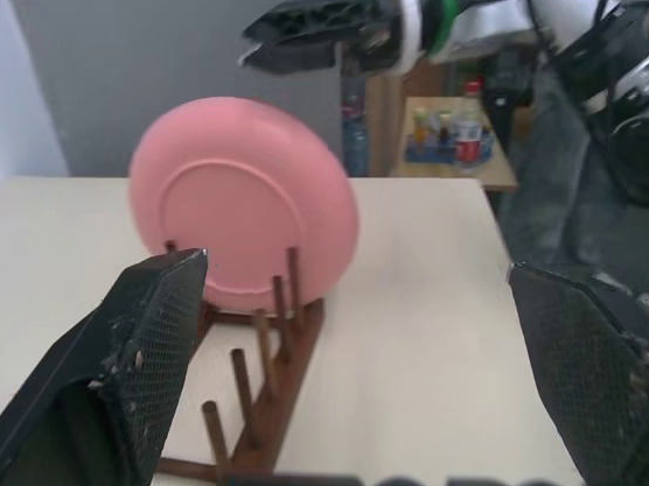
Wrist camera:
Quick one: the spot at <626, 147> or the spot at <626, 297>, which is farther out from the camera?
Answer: I'd go with the spot at <626, 147>.
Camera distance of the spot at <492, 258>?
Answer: Depth: 0.508 metres.
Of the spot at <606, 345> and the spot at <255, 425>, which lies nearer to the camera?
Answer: The nearer one is the spot at <606, 345>.
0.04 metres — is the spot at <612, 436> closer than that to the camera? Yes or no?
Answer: no
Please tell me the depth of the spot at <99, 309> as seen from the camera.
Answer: I'd estimate 0.070 metres.
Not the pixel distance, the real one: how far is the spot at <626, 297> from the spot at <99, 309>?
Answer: I'd say 0.083 metres.
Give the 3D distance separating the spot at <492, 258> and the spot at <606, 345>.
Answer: My estimate is 0.462 metres.
